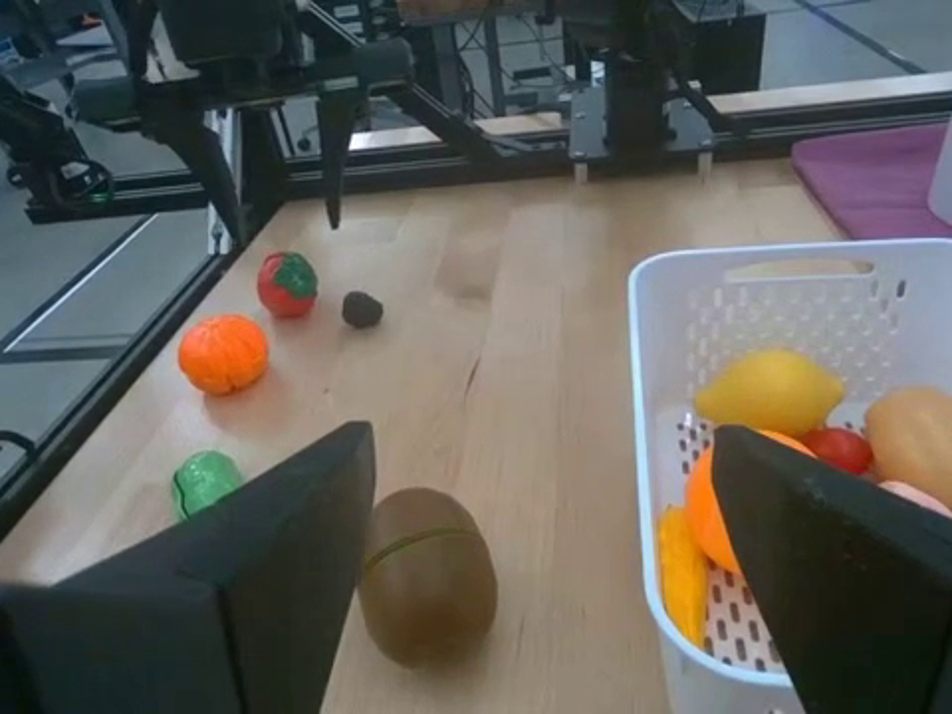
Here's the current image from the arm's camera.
Is the toy tomato seen at (286, 274) more than 20 mm wide, edge to edge?
Yes.

Is the container seen at (909, 310) or is the toy tomato seen at (286, 274) the farther one from the camera? Reply in plain English.
The more distant is the toy tomato.

What is the Euclidean distance between the toy tomato seen at (286, 274) and the container seen at (909, 310) in millimeters? Reply in plain English.
About 360 mm, straight-line.

